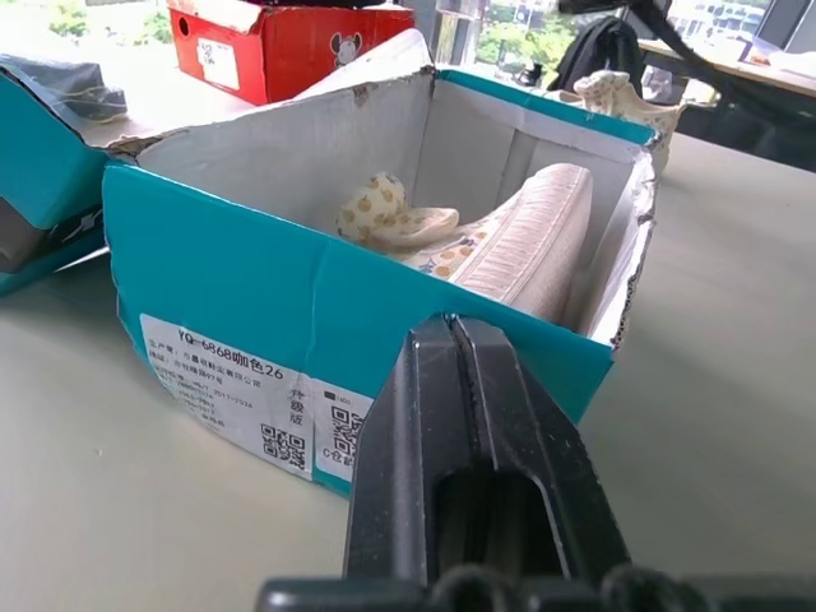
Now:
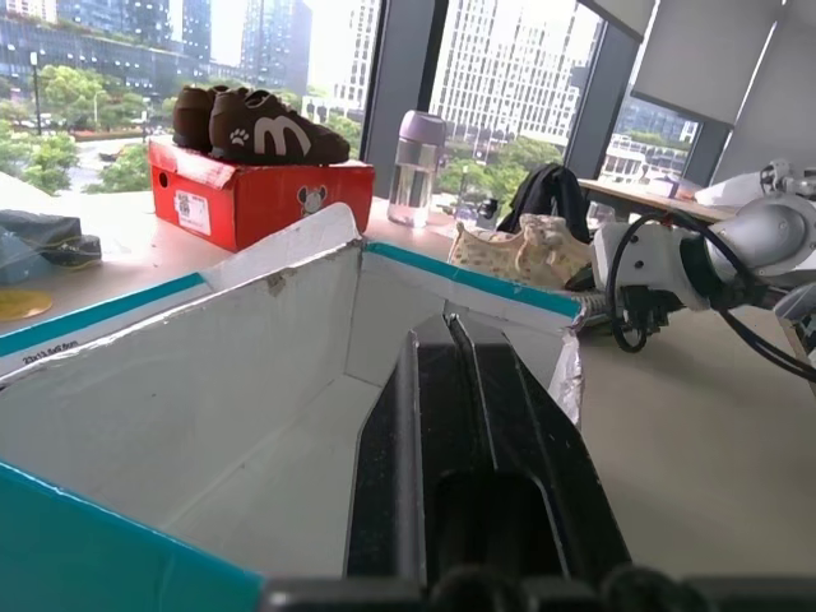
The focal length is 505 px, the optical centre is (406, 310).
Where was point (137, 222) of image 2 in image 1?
[160, 75]
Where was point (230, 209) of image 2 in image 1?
[258, 58]
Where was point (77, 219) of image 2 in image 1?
[97, 66]
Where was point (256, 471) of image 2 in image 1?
hidden
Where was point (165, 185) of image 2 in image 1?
[186, 33]
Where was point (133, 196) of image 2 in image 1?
[153, 49]
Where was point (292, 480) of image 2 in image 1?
hidden
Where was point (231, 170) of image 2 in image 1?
[257, 10]
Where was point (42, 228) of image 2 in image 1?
[62, 75]
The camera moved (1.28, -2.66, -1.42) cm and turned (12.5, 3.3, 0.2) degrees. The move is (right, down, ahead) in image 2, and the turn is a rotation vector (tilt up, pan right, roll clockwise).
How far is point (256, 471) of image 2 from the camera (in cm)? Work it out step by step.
Same point in image 1: hidden, so can't triangulate
Estimated depth ≈ 23.7 cm
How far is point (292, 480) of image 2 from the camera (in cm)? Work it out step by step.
Same point in image 1: hidden, so can't triangulate
Estimated depth ≈ 23.6 cm
